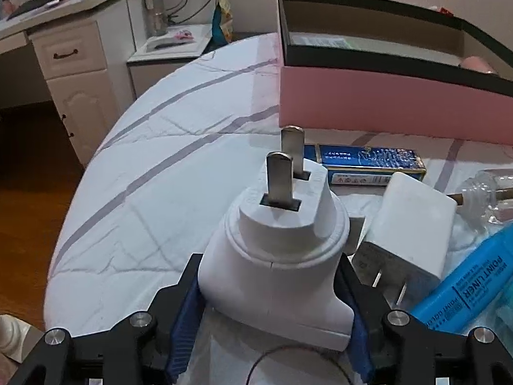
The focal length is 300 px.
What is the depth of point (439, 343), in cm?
6.7
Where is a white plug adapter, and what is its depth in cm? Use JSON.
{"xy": [268, 264], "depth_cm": 8.4}
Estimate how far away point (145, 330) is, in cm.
7.1
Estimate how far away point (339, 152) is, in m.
0.161
